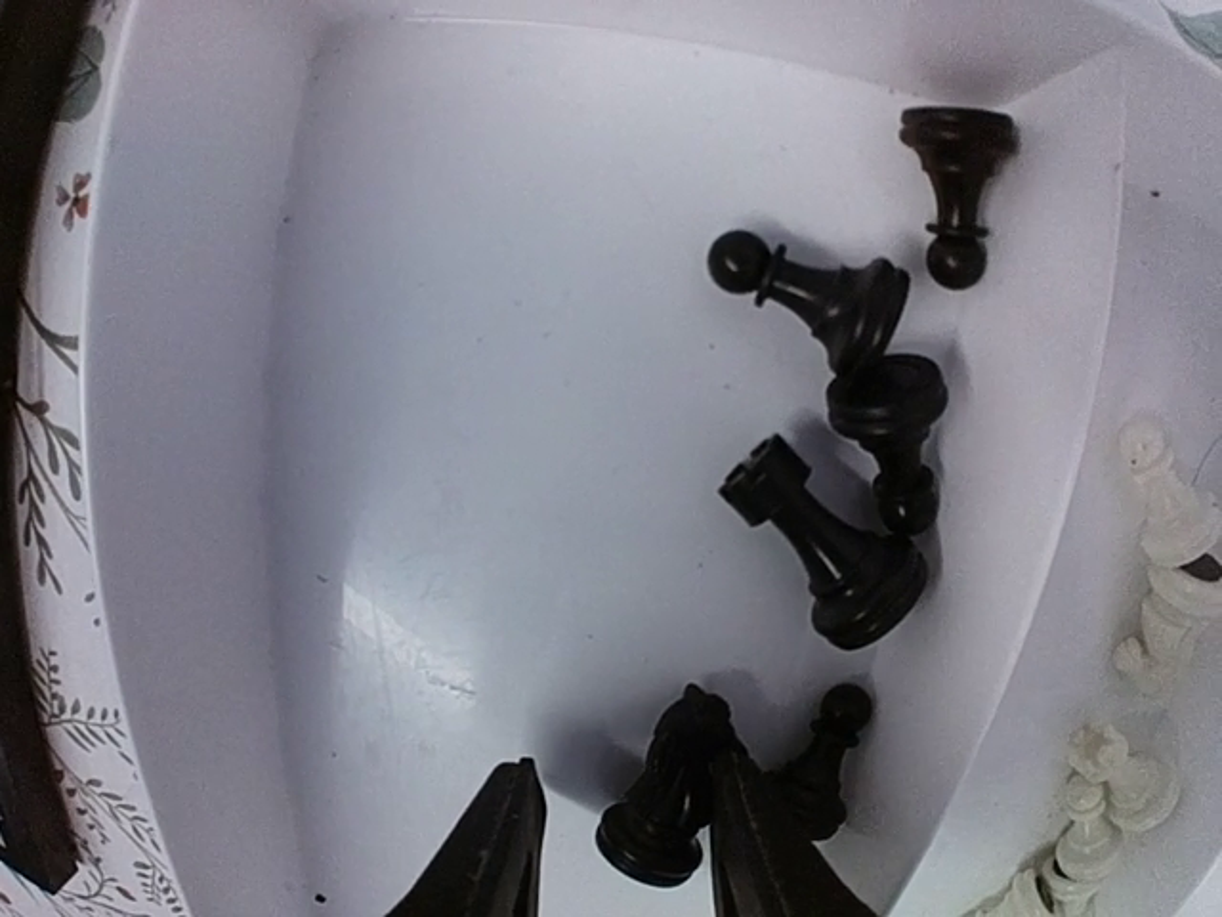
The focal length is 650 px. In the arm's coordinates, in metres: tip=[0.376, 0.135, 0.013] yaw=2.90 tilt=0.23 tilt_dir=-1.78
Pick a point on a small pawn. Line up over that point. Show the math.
Small pawn: pixel (1180, 530)
Going straight down, the gripper lands at: (622, 787)
Error right in the image ≈ 0.092 m
Error up in the image ≈ 0.040 m
Image right, in the arm's axes = (cos(yaw), sin(yaw)) = (cos(2.90), sin(2.90)) = (-0.971, 0.239)
Image up, in the arm's axes = (-sin(yaw), cos(yaw)) = (-0.239, -0.971)
Move = error right × image right + error up × image up = 0.092 × (-0.971, 0.239) + 0.040 × (-0.239, -0.971) = (-0.099, -0.017) m
Goal = tip + move = (0.376, 0.135) + (-0.099, -0.017) = (0.277, 0.118) m
Length of the move = √((-0.099)² + (-0.017)²) = 0.100 m
Already lined up (within 0.02 m)? 0.100 ≥ 0.02, so no
